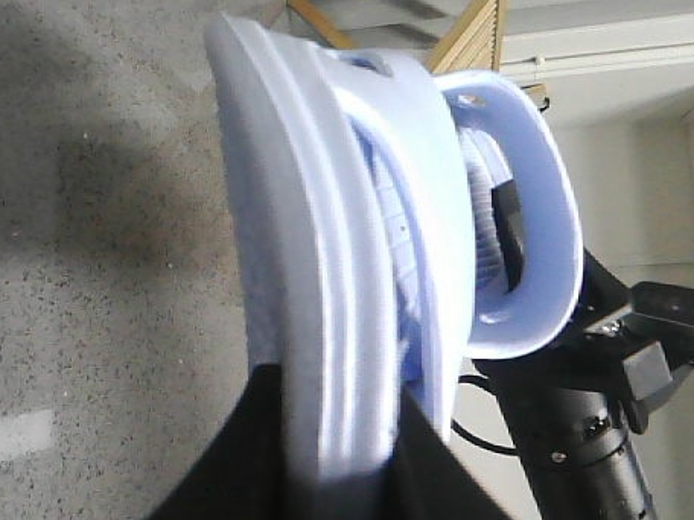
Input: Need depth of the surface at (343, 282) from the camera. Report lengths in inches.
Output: Its depth is about 3.7 inches.
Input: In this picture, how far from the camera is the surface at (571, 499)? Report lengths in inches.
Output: Roughly 14.7 inches.
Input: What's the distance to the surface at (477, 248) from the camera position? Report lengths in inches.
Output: It's 12.5 inches away.
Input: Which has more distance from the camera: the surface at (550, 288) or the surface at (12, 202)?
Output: The more distant is the surface at (12, 202).
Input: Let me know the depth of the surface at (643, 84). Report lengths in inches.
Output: 60.0 inches from the camera.
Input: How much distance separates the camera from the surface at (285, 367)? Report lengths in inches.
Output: Roughly 3.8 inches.
